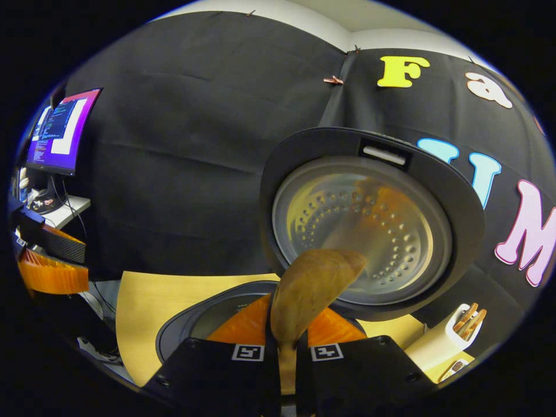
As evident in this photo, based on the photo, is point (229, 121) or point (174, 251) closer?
point (229, 121)

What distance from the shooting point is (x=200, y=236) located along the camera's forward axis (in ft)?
2.580

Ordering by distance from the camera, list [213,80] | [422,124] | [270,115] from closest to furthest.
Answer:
[422,124], [213,80], [270,115]

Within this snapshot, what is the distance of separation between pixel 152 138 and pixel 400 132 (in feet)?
3.222

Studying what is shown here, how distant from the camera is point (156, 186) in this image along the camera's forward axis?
2.048 ft

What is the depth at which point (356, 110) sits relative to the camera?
72.5 centimetres

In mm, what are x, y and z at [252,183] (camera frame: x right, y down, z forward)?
(-114, -126, 810)

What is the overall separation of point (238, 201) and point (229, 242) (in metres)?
0.239

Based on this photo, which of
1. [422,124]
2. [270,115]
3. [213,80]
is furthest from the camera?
[270,115]

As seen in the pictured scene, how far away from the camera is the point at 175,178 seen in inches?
25.64

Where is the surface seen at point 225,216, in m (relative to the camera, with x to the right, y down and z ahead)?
(-0.234, 0.042, 0.809)

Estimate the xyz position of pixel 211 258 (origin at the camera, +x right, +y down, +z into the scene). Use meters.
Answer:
(-0.330, 0.275, 0.853)

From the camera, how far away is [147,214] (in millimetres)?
641

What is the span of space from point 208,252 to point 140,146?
62.6 cm

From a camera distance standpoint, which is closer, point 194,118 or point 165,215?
point 194,118

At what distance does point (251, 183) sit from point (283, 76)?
61.4 centimetres

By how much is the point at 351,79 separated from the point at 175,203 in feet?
3.719

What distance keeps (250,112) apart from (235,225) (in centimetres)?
57.5

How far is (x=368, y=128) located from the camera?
27.33 inches

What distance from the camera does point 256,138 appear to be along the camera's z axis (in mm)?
739

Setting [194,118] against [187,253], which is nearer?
[194,118]

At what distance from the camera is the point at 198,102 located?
569 mm

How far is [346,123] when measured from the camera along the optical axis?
780 mm
